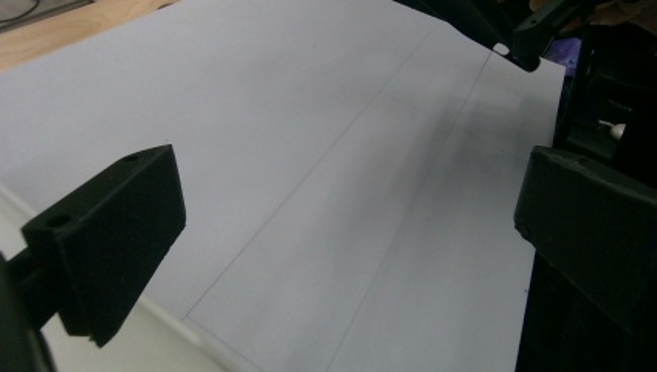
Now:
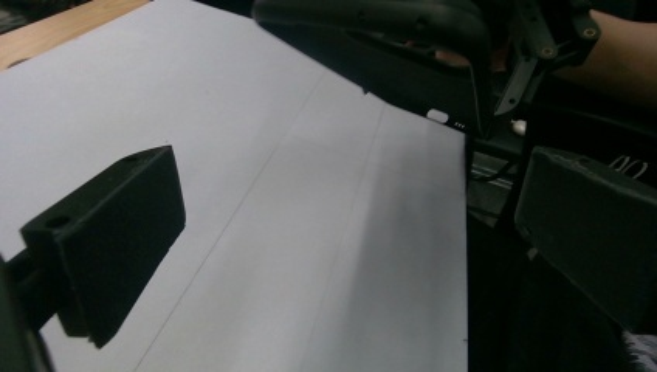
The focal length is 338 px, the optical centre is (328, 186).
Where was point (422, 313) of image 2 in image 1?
[489, 261]
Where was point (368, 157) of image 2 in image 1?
[454, 122]
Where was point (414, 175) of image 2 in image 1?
[498, 146]
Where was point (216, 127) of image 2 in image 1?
[320, 76]
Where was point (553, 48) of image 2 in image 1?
moved
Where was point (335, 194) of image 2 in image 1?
[420, 148]
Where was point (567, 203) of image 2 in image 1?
on the gripper
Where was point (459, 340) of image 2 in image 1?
[521, 290]
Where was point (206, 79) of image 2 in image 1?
[314, 35]
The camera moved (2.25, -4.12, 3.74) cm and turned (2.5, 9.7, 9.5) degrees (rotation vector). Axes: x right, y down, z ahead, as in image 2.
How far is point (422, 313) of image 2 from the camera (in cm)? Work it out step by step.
Match in image 1: (489, 261)
Lens distortion: small
With the camera's turn undone = (489, 261) rotated by (-2.5, -9.7, -9.5) degrees = (435, 250)
Shift in y = 250 - 313 = -63 px
Pixels from centre = 250 - 186 = 64 px
Depth = (focal length · move down - pixels from centre · move ahead) / shift = (338 · (-4.12) - 64 · 3.74) / (-63) = (-1392.56 - 239.36) / (-63) = -1631.92 / (-63) = 25.9 cm
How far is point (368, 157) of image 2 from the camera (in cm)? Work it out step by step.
Match in image 1: (454, 122)
Lens distortion: small
With the camera's turn undone = (454, 122) rotated by (-2.5, -9.7, -9.5) degrees = (381, 125)
Shift in y = 125 - 157 = -32 px
Pixels from centre = 125 - 186 = -61 px
Depth = (focal length · move down - pixels from centre · move ahead) / shift = (338 · (-4.12) - (-61) · 3.74) / (-32) = (-1392.56 - (-228.14)) / (-32) = -1164.42 / (-32) = 36.4 cm
